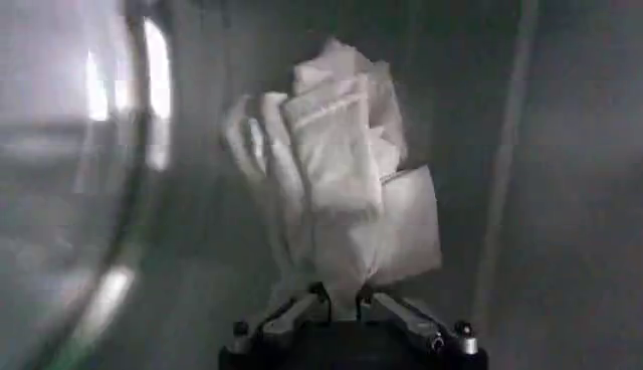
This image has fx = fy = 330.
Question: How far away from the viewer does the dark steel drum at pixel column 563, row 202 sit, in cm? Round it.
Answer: 29 cm

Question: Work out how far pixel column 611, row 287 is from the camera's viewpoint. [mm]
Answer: 253 mm

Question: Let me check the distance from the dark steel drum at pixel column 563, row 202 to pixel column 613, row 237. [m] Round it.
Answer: 0.04 m

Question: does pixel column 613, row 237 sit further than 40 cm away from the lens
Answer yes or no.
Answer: no

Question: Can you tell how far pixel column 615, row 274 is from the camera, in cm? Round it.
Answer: 26 cm

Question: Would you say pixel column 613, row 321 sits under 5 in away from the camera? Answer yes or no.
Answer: no

